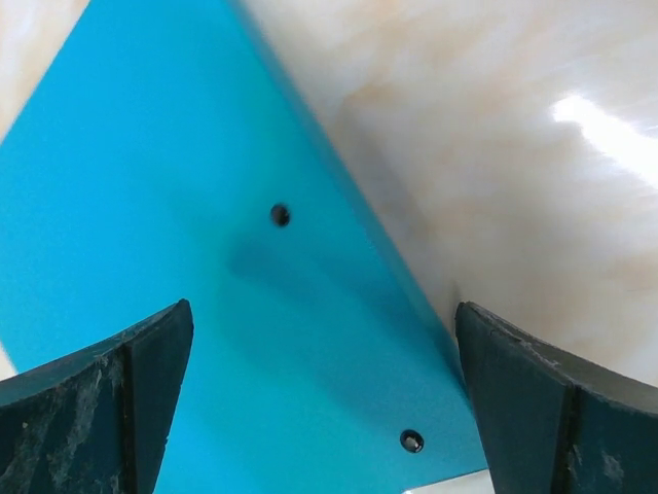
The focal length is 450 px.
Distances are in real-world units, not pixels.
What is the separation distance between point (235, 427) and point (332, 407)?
5.1cm

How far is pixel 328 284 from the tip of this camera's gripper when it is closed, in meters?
0.01

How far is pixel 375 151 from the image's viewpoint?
0.500ft

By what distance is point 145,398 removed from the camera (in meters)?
0.11

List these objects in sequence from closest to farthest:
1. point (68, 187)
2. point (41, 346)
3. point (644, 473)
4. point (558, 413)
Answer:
1. point (644, 473)
2. point (558, 413)
3. point (68, 187)
4. point (41, 346)

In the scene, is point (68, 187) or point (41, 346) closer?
point (68, 187)

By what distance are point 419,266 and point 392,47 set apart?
73 millimetres

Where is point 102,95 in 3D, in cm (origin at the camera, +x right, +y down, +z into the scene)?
(-9.6, -6.4, 18.9)

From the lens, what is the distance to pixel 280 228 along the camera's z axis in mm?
165

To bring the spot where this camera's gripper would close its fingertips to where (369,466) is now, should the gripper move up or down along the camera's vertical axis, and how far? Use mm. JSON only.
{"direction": "down", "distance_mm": 62}

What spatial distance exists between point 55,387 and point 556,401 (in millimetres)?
91

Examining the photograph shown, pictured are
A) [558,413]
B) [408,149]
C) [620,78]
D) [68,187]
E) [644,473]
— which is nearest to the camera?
[644,473]

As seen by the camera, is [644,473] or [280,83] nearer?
[644,473]

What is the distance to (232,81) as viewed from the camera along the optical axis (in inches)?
6.39

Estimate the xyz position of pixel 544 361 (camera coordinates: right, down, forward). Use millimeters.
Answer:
(45, 24, 92)

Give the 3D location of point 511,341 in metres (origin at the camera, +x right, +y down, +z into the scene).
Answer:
(0.043, 0.022, 0.105)

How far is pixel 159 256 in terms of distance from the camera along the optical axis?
193 millimetres

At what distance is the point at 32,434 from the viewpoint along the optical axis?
6.9 cm

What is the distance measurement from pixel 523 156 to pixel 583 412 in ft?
0.28

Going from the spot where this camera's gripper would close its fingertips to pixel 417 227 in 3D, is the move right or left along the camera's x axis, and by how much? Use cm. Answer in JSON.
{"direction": "right", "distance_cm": 3.2}

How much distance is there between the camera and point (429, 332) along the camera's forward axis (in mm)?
149

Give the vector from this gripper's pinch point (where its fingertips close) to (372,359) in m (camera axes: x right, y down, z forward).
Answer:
(0.017, 0.019, 0.010)

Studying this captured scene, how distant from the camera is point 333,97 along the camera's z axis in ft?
0.51

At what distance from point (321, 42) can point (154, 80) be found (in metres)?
0.07

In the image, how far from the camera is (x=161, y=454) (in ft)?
0.40

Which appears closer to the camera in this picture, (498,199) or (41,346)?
(498,199)

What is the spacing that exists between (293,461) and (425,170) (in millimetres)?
128
